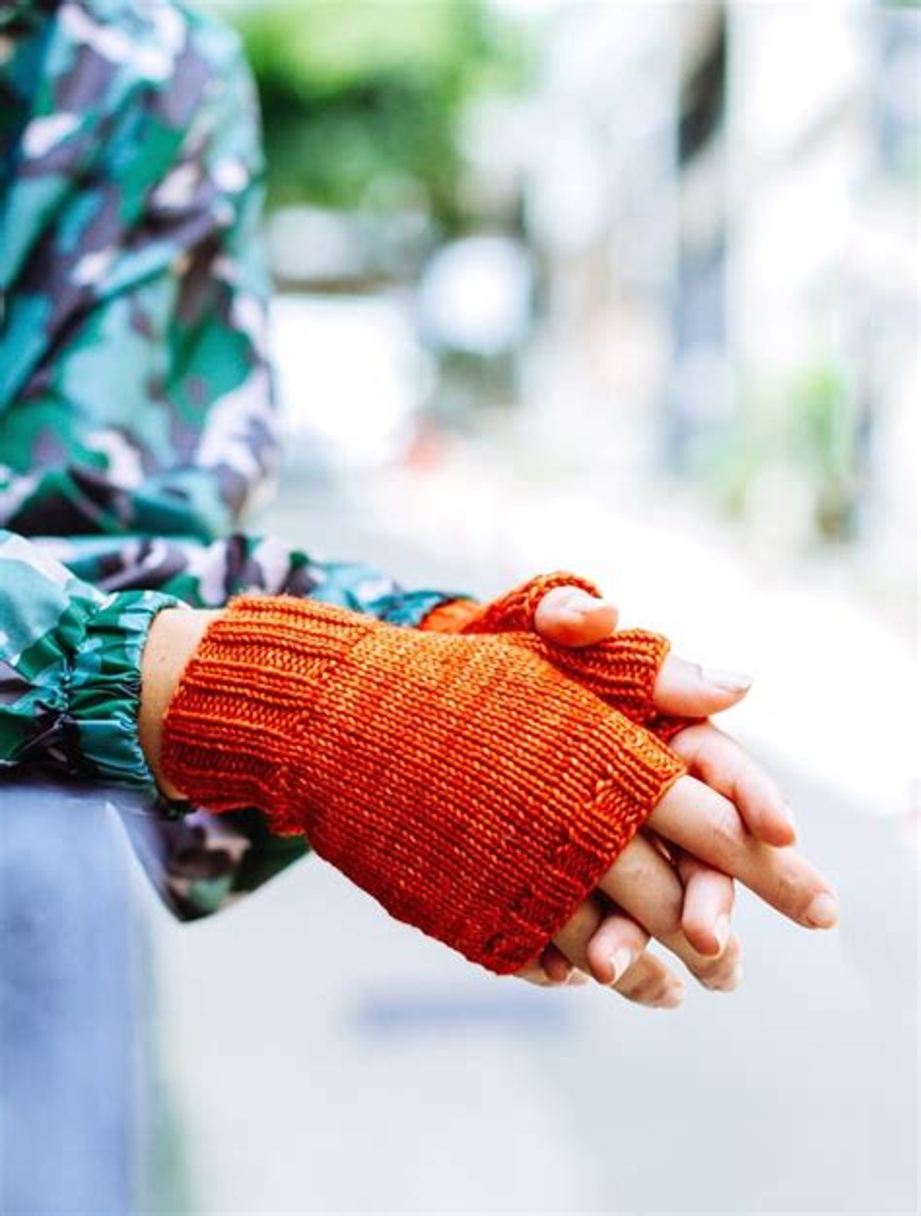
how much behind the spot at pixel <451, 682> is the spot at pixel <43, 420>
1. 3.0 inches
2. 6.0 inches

2

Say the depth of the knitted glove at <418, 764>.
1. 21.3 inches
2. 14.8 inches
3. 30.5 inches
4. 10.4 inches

3

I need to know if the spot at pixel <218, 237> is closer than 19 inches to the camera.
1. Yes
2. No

2

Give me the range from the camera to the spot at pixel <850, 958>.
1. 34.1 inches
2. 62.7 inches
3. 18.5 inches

1

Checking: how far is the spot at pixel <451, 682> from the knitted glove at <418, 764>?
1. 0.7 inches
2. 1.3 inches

2

